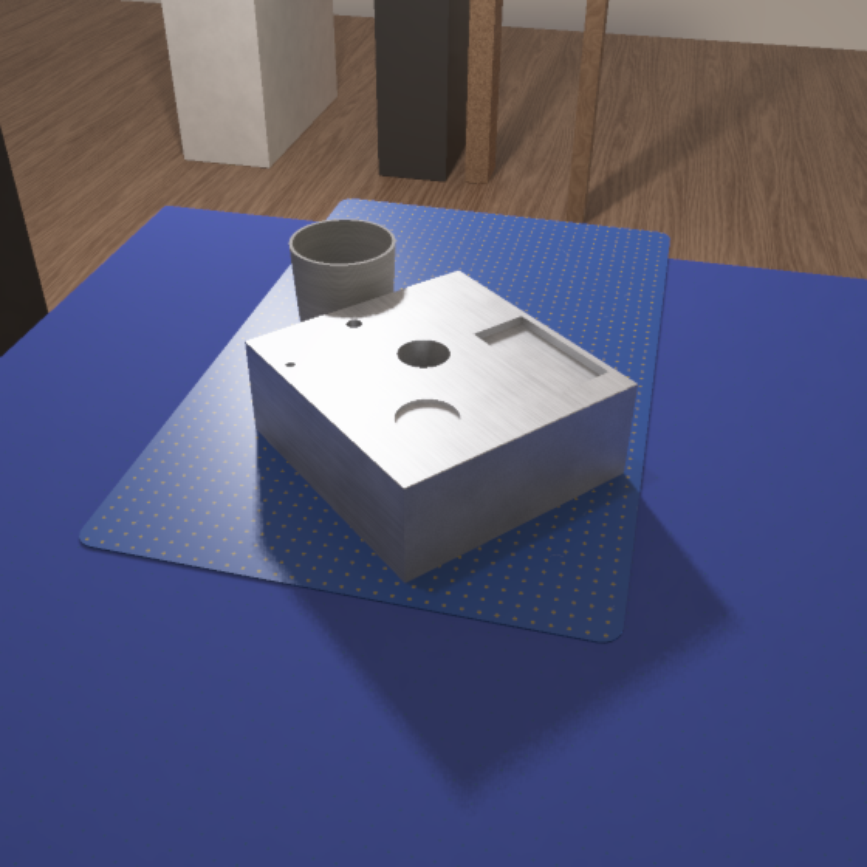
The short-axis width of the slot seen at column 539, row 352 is 4.1 cm.
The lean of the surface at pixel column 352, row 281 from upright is 2 degrees.
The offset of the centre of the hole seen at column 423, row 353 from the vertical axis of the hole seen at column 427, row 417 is 6.9 cm.
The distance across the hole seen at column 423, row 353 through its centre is 3.4 cm.
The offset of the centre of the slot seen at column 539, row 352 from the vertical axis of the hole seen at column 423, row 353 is 7.2 cm.
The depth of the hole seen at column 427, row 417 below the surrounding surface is 0.3 cm.
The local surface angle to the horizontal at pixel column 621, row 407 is 90 degrees.
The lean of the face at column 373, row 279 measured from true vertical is 3 degrees.
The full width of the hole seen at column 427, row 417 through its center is 3.8 cm.
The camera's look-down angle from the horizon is 37 degrees.
